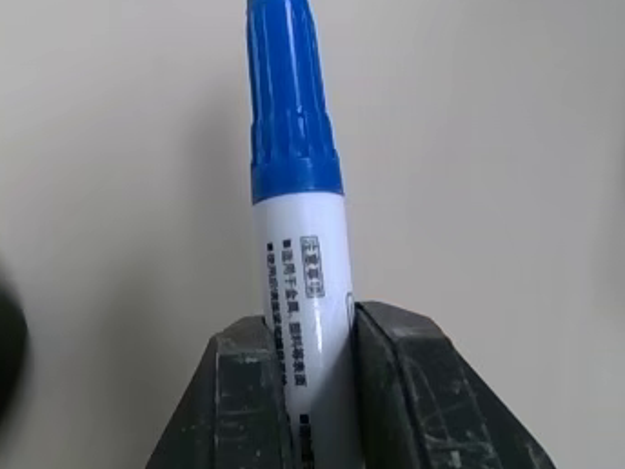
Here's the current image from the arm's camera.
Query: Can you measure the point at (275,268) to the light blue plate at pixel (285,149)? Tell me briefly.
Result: I don't see any light blue plate in this image.
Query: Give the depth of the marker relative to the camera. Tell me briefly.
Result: The z-distance from the camera to the marker is 0.100m.
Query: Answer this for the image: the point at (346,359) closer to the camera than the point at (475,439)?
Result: Nope
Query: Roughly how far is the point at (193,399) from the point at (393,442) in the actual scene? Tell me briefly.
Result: The direct distance between the point at (193,399) and the point at (393,442) works out to 0.021m.
